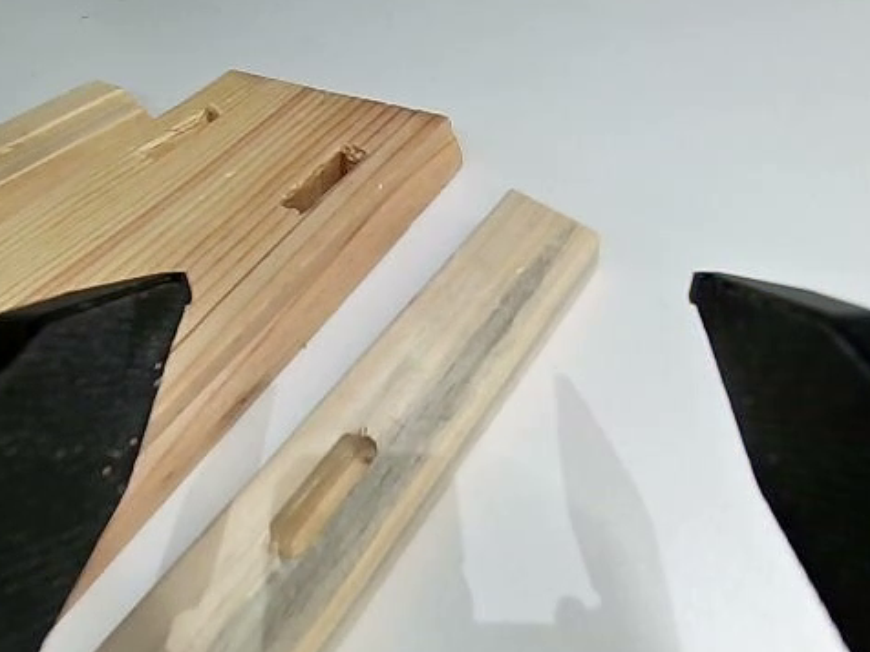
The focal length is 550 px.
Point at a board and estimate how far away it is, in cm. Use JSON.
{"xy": [269, 583], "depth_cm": 11.5}
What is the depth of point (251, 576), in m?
0.12
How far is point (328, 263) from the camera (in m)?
0.17
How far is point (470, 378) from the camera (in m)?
0.14
